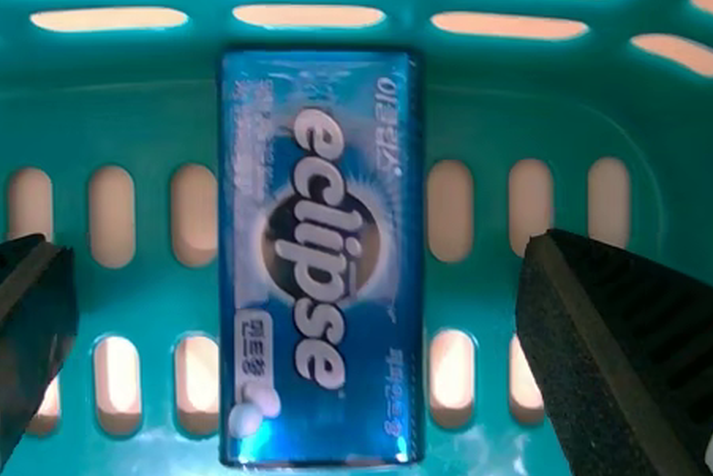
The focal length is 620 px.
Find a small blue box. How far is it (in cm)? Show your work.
Position in the image: (321, 127)
Endpoints: (322, 51), (322, 464)
Span in pixels = 464 − 51 = 413 px
Physical span ≈ 7.6 cm
Depth = focal length × physical span ÷ span in pixels = 620 × 7.6 ÷ 413 = 11.4 cm
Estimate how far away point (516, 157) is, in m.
0.136
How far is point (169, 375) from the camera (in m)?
0.138
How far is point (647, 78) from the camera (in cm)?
11.7
